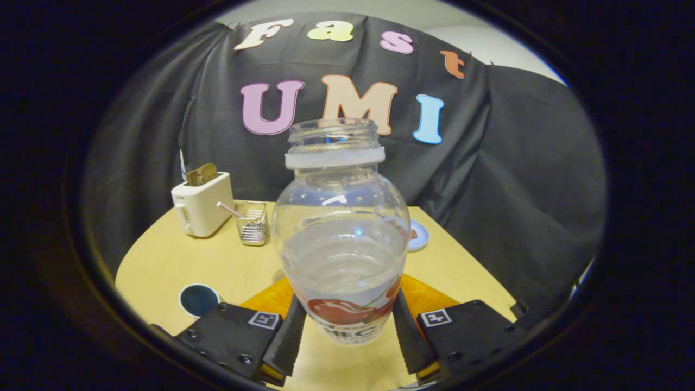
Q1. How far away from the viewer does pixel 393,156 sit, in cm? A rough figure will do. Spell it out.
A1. Seventy-nine centimetres.

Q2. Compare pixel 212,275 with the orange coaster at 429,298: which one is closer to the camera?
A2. The orange coaster at 429,298.

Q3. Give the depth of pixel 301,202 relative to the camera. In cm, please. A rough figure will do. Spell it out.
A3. Seven centimetres.

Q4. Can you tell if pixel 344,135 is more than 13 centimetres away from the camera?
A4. Nope.

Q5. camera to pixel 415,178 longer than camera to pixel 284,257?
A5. Yep.

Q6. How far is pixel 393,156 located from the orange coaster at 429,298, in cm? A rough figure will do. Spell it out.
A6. Seventy-eight centimetres.

